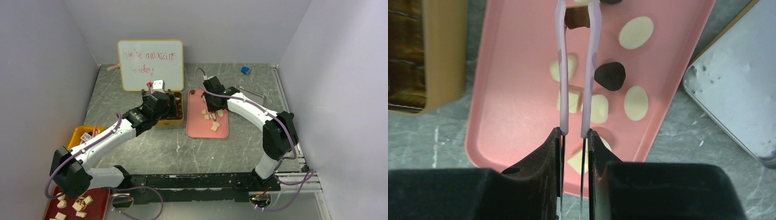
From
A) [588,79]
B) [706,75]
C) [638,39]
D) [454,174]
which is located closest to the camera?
[454,174]

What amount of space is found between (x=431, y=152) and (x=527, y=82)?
16.4 cm

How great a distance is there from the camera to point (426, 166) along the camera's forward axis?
26.6 centimetres

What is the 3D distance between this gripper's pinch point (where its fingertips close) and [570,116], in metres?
0.095

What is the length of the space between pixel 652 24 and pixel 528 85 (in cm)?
15.2

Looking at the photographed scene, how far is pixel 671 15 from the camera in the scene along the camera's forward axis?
214 millimetres

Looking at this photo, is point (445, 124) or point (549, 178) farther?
point (445, 124)

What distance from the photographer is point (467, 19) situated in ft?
0.708

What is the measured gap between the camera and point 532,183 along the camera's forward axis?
64mm

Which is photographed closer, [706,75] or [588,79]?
[588,79]

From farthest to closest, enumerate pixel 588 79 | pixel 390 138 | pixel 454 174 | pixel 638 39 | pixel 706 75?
1. pixel 390 138
2. pixel 706 75
3. pixel 638 39
4. pixel 588 79
5. pixel 454 174

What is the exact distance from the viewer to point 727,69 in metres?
0.230

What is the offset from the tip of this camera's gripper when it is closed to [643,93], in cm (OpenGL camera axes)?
(7.1, 3.5, -7.6)

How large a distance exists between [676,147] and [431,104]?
0.283 metres

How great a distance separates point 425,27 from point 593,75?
0.148 meters

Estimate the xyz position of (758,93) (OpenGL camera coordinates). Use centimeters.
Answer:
(21.0, 1.9, -23.9)

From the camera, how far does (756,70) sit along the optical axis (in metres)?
0.231

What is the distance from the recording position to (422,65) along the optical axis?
216mm

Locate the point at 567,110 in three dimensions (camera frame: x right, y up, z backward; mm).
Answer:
(-13, -1, -141)

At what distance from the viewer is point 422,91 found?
0.219 metres

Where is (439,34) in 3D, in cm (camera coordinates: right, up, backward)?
(-13.3, 6.7, -17.8)

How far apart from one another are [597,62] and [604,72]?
2.1 cm

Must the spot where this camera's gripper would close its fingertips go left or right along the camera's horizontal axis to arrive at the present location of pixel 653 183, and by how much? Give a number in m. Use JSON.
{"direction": "right", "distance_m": 0.017}

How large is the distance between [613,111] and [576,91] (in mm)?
51

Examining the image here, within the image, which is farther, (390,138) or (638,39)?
(390,138)

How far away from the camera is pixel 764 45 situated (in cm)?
22.4

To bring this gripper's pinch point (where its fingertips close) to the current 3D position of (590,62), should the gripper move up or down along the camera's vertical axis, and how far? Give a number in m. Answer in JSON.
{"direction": "up", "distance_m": 0.050}
